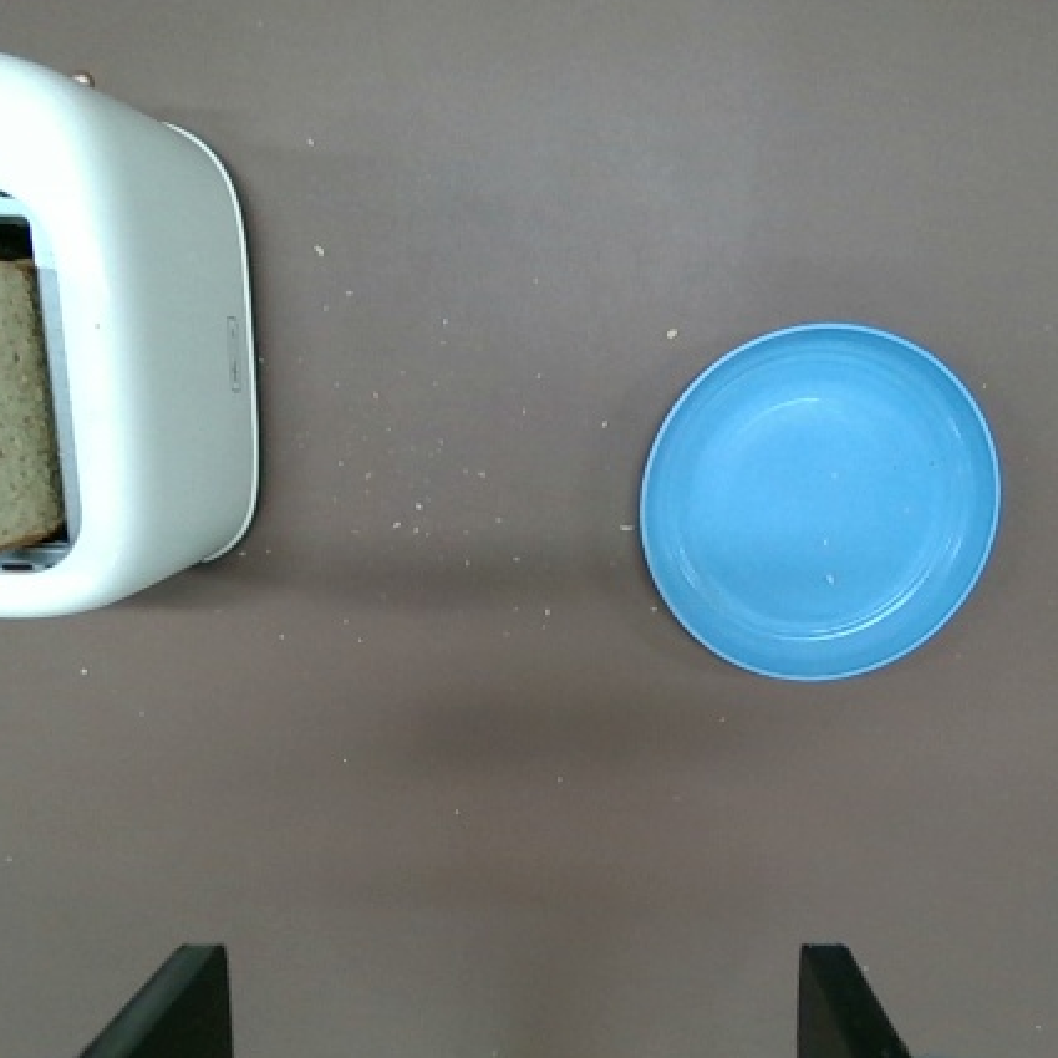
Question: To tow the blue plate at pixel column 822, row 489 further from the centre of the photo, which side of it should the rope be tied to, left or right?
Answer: Right

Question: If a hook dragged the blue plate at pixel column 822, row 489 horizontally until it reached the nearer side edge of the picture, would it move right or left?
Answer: Right

